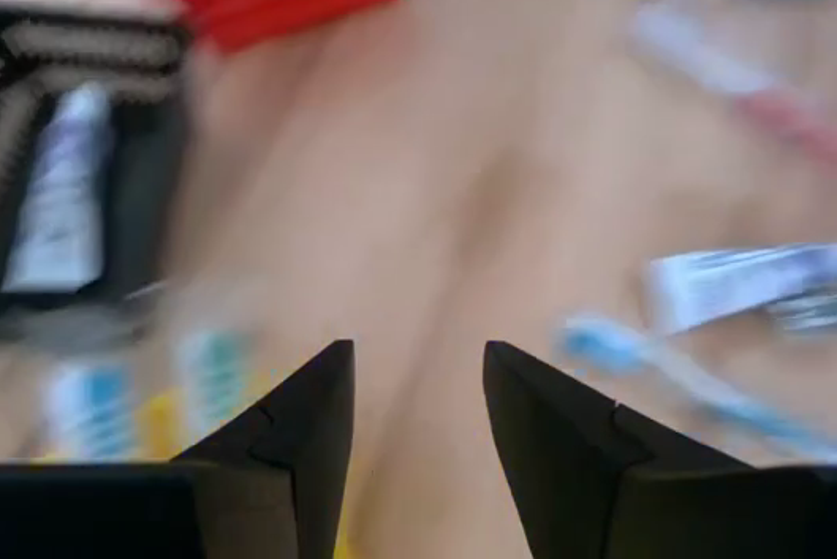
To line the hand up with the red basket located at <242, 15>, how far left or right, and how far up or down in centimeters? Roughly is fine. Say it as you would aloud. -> Left by eight centimetres, up by nine centimetres.
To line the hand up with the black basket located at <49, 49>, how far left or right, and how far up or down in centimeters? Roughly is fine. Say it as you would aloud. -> Left by seventeen centimetres, up by eight centimetres.
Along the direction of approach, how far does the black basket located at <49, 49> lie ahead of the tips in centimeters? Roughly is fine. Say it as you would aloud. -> Seventeen centimetres.
